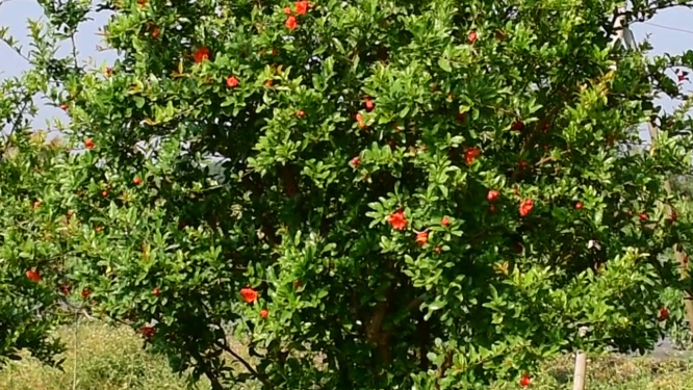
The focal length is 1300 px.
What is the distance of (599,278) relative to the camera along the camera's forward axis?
4.16 m

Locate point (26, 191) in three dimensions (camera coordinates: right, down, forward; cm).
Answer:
(-151, -2, 633)

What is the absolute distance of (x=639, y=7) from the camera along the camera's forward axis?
459 centimetres

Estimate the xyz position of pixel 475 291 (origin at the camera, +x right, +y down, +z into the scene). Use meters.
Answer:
(0.43, 0.32, 4.31)

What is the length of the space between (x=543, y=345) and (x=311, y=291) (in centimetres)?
81

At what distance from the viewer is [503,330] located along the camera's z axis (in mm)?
4260

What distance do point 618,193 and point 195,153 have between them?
159 cm

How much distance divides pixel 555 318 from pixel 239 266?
4.41 feet

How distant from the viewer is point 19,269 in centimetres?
618

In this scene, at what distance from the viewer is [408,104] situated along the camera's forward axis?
4103mm

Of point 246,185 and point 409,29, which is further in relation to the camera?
point 246,185

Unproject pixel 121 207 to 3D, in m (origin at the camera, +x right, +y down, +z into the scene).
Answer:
(-0.82, 0.04, 4.87)

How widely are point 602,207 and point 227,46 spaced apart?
139 cm

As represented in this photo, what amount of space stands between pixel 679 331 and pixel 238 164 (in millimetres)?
4699

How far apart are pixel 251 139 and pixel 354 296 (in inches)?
27.1

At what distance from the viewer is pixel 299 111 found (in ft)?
14.0

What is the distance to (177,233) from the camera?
474 cm

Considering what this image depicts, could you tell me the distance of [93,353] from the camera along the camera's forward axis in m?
9.63

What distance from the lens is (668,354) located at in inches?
377
